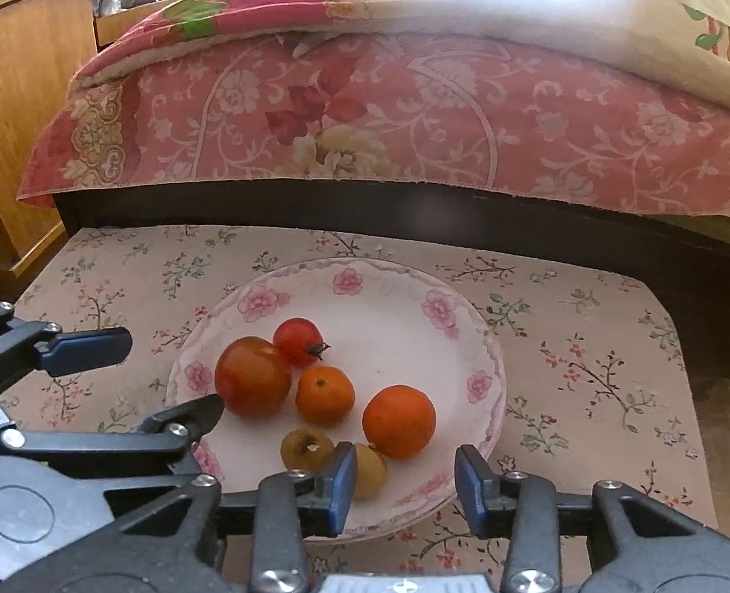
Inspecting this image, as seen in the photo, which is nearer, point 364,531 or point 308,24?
point 364,531

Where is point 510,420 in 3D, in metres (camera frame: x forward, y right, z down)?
(0.221, 0.080, 0.067)

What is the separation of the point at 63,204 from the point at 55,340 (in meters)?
0.361

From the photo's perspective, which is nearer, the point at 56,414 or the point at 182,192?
the point at 56,414

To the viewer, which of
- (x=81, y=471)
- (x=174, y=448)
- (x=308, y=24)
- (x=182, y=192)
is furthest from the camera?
(x=182, y=192)

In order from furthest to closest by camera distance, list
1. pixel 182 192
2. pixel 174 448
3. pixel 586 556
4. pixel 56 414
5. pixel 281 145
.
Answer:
pixel 182 192 → pixel 281 145 → pixel 56 414 → pixel 586 556 → pixel 174 448

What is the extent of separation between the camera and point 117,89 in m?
0.336

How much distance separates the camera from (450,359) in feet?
0.799

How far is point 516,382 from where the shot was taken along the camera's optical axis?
0.242m

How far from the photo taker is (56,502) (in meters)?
0.077

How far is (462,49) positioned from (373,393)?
0.247 meters

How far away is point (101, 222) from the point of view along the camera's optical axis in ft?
1.342

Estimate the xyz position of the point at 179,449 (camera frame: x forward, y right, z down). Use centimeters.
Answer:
(12.9, -6.3, 4.9)

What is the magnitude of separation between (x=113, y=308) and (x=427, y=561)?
0.302 meters

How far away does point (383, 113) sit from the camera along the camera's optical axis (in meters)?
0.299

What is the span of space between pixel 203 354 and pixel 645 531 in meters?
0.237

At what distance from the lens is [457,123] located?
28.9 cm

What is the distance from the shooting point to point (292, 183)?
0.344 meters

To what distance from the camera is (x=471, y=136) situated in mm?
290

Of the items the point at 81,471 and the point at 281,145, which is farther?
the point at 281,145

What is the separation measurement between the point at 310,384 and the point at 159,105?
11.99 inches

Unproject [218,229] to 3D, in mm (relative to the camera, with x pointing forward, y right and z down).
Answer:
(378, -134, -64)

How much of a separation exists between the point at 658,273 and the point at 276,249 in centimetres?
32.0
